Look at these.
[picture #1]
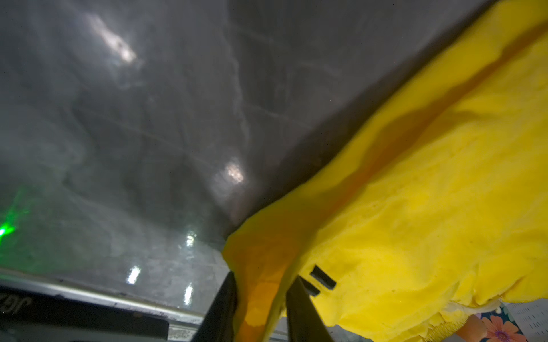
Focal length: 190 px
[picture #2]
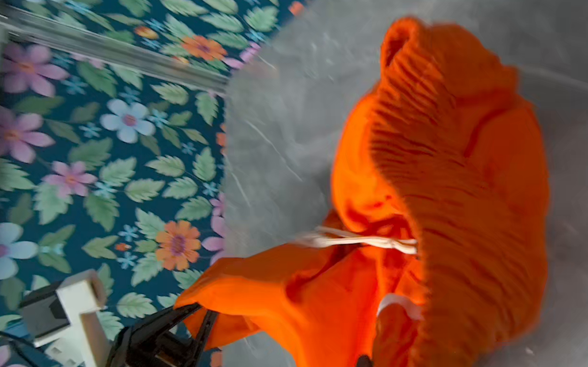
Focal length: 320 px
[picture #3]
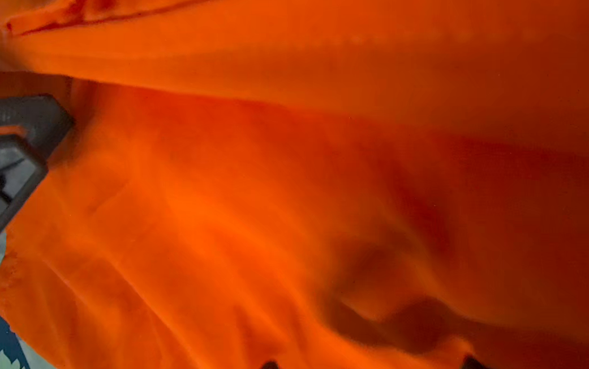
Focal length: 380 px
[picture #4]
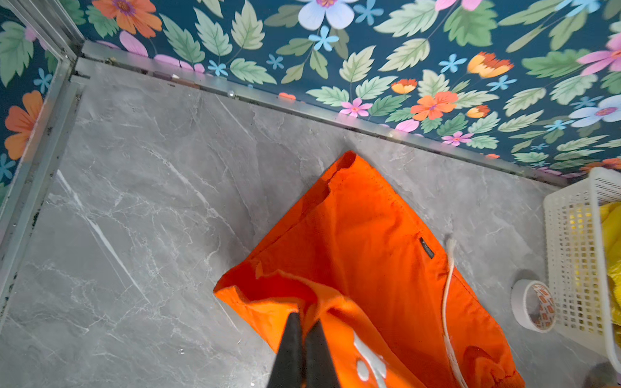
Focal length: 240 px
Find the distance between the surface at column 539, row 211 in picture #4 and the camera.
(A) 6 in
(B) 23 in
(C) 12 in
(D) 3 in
B
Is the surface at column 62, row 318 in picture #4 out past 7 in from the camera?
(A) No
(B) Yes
B
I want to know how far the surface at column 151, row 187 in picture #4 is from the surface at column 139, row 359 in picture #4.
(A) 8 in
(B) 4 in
A
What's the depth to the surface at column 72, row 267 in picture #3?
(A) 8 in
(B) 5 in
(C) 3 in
A
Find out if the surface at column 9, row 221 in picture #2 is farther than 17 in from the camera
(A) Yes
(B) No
A
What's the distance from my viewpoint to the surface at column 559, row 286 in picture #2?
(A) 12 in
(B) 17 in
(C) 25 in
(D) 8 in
D
